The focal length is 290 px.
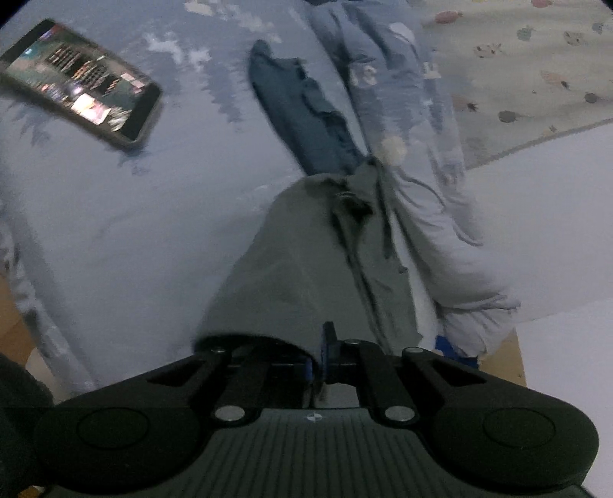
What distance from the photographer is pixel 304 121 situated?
0.347 metres

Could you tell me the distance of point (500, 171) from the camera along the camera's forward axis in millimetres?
1131

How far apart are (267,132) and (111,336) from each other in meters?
0.272

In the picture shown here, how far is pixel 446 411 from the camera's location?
0.056m

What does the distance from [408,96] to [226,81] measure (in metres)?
0.578

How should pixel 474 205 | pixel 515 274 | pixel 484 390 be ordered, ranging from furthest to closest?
pixel 515 274, pixel 474 205, pixel 484 390

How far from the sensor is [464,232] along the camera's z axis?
997 mm

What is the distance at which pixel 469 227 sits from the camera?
0.990m

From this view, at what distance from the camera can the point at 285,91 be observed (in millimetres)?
323

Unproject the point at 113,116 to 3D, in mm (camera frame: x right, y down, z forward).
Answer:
(-141, -101, 144)

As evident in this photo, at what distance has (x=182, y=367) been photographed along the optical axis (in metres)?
0.080

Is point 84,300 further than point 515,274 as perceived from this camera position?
No

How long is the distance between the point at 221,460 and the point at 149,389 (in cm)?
3.2

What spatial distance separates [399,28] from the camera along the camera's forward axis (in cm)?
61.2

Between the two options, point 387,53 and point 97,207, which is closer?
point 97,207

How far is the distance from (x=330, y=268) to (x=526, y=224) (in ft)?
4.441

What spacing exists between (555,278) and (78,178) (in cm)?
184.5

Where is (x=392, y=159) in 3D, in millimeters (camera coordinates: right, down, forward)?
(194, -263, 697)

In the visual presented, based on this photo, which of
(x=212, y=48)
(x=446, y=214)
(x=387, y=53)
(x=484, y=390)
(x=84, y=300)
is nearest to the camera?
(x=484, y=390)

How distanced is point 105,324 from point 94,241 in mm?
50

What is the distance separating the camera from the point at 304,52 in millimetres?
515

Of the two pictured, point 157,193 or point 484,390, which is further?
point 157,193

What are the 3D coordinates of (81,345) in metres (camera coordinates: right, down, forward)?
(-0.131, 0.046, 0.115)
